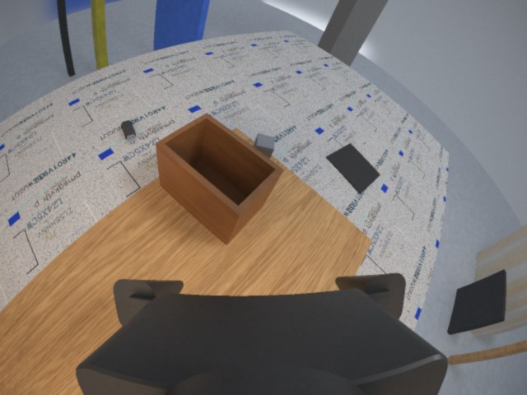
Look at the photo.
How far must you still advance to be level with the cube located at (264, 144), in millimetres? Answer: The cube located at (264, 144): 183 millimetres.
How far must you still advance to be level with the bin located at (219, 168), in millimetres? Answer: The bin located at (219, 168): 157 millimetres.
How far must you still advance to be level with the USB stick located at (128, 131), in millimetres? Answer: The USB stick located at (128, 131): 153 millimetres.
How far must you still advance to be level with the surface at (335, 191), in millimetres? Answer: The surface at (335, 191): 213 millimetres.
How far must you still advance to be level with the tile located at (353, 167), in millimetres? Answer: The tile located at (353, 167): 251 millimetres.
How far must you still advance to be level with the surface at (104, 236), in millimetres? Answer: The surface at (104, 236): 84 millimetres.
